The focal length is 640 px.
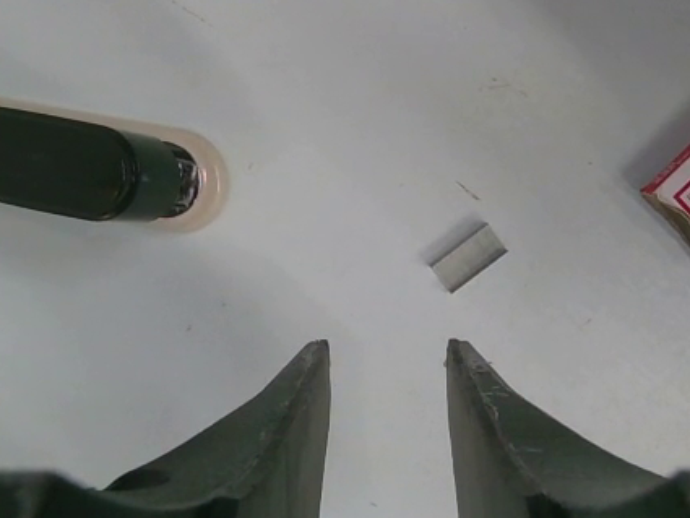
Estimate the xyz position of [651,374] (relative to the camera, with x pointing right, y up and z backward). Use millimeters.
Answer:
(117, -44, -230)

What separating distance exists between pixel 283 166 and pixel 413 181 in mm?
47

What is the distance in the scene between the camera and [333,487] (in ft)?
0.808

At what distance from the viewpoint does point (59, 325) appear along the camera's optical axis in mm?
248

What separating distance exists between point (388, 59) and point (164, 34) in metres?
0.080

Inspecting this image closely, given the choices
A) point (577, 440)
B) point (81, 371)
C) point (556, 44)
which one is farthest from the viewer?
point (81, 371)

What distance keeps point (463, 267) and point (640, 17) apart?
107 millimetres

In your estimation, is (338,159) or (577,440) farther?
(338,159)

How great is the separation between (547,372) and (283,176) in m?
0.123

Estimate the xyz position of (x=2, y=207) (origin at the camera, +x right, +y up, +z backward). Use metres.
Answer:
(-0.126, 0.019, -0.246)

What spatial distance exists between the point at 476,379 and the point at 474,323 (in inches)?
4.52

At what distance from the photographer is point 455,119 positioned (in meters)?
0.226

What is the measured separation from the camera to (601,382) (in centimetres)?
23.3

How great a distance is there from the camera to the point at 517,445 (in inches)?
3.46

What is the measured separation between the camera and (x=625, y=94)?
21.9 centimetres

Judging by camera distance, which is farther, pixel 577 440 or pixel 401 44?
pixel 401 44

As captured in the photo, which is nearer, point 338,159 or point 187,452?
point 187,452

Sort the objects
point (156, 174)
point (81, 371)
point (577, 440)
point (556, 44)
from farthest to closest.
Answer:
1. point (81, 371)
2. point (556, 44)
3. point (156, 174)
4. point (577, 440)

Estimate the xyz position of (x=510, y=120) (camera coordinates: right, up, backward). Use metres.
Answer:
(0.059, 0.049, -0.224)

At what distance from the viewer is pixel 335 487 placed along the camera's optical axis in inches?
9.70

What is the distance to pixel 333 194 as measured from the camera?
0.234 metres

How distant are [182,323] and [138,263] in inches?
1.08

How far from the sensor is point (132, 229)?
24.2 centimetres
